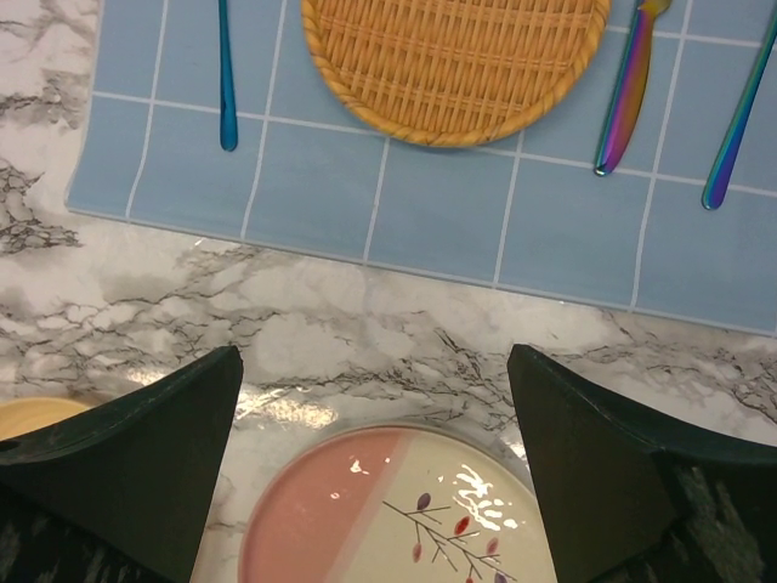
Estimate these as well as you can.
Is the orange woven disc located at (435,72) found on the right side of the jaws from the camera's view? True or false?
true
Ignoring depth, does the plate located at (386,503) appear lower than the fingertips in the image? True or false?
true
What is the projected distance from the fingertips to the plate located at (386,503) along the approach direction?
0.011 meters
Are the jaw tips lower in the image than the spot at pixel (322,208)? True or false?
true
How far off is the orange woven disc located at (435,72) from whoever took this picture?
0.287 meters
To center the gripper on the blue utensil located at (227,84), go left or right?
left
